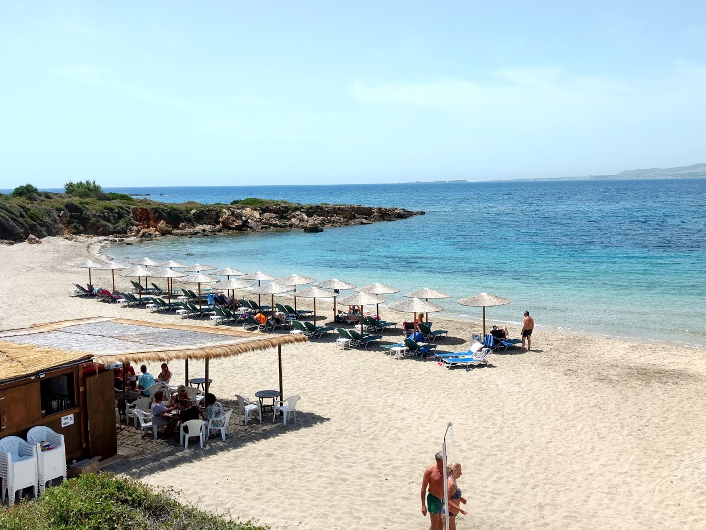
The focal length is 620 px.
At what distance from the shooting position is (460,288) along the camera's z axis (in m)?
29.3

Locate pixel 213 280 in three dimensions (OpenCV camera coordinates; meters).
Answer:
(-5.08, 0.57, 22.51)

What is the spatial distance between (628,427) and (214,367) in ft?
30.6

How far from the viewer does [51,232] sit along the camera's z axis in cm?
5326

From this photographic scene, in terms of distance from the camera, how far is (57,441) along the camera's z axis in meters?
8.50

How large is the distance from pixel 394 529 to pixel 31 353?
5606 mm

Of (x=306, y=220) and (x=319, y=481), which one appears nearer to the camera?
(x=319, y=481)

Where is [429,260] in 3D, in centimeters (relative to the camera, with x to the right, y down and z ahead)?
(500, -27, 4041)

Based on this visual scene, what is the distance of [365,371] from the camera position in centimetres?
1512

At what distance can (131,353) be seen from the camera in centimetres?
970

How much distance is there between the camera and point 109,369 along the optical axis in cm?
941

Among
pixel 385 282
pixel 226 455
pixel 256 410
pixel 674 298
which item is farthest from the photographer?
pixel 385 282

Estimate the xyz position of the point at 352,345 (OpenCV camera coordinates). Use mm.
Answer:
(-24, 2322, 17794)

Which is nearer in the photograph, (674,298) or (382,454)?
(382,454)

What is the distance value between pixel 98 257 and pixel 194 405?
33.6 metres

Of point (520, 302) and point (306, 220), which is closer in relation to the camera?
point (520, 302)

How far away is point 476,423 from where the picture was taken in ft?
37.5

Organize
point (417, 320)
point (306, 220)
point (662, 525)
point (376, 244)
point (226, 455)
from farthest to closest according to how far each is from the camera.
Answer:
1. point (306, 220)
2. point (376, 244)
3. point (417, 320)
4. point (226, 455)
5. point (662, 525)

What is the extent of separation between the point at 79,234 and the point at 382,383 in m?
50.1

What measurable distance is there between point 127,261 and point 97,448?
19.5 metres

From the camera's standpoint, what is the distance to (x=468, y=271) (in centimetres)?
3465

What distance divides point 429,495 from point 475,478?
2.55m

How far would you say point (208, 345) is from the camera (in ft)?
35.1
